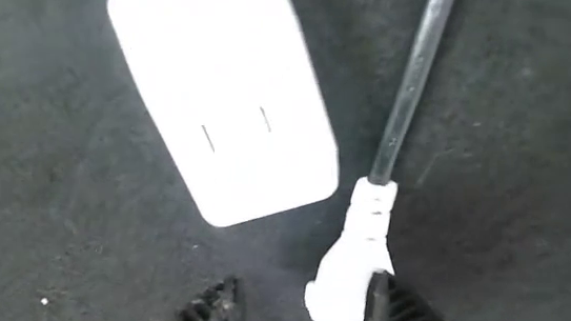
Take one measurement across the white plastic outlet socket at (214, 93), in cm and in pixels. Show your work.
True span ≈ 3.1 cm
Opposite edges: (149, 113), (310, 64)
Span in the image = √((310 - 149)² + (113 - 64)²) = 168 px
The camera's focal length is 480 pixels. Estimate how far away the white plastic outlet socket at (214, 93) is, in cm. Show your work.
Depth = focal length × true span / span in the image = 480 × 3.1 / 168 = 8.9 cm
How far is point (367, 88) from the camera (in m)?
0.102
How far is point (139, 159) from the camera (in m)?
0.117
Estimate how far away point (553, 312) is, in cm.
13.0
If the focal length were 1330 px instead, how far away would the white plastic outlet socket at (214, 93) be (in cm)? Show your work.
Depth = focal length × true span / span in the image = 1330 × 3.1 / 168 = 24.5 cm
